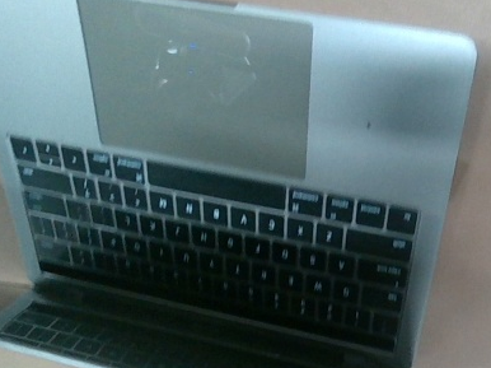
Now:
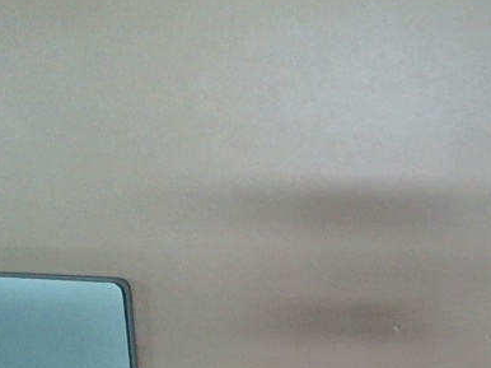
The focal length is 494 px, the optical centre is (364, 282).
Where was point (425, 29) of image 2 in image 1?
out of view
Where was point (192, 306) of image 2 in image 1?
out of view
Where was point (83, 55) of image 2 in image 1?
out of view
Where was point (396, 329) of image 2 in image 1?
out of view
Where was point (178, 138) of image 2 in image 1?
out of view
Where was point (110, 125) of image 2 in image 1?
out of view
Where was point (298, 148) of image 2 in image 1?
out of view
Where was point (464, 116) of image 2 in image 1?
out of view
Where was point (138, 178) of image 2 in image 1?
out of view
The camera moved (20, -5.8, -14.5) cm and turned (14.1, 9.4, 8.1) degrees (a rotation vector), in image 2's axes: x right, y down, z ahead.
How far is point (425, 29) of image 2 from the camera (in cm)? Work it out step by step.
In image 1: out of view, so can't triangulate
Depth by eye ≈ 36.1 cm
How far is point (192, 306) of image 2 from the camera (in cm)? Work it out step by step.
In image 1: out of view, so can't triangulate
Depth by eye ≈ 42.0 cm
